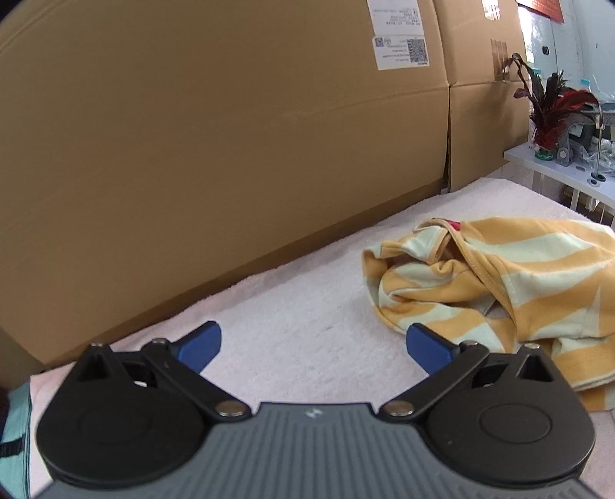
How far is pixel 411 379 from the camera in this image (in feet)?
0.578

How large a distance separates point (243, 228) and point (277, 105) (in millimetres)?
125

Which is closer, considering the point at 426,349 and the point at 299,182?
the point at 426,349

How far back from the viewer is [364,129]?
277 millimetres

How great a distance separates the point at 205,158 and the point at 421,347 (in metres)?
0.220

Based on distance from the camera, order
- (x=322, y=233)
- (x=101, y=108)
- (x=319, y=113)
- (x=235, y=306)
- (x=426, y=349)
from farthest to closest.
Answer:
(x=322, y=233) > (x=235, y=306) > (x=319, y=113) > (x=101, y=108) > (x=426, y=349)

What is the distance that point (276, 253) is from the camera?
31.9 centimetres

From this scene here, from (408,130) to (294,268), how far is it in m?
0.207

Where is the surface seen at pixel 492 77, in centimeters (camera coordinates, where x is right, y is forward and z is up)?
(27.4, 31.8, 27.6)

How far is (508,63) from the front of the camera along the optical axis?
0.321 m

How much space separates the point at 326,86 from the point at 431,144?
6.57 inches

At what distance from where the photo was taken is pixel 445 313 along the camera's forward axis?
0.203 metres

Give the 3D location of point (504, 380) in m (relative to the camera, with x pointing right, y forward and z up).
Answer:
(0.053, 0.062, -0.035)

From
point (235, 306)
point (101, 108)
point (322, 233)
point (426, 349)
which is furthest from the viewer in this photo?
point (322, 233)

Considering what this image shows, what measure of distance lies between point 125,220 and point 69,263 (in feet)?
0.275

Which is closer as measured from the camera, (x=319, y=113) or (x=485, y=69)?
(x=319, y=113)

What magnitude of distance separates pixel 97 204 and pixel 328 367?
0.244 m

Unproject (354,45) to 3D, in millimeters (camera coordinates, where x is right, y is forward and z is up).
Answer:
(37, 222, 202)

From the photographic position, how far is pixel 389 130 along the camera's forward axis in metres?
0.290

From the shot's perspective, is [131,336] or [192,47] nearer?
[192,47]

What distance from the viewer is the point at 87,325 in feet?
0.823

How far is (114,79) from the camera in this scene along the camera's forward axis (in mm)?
154

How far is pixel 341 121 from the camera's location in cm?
26.2
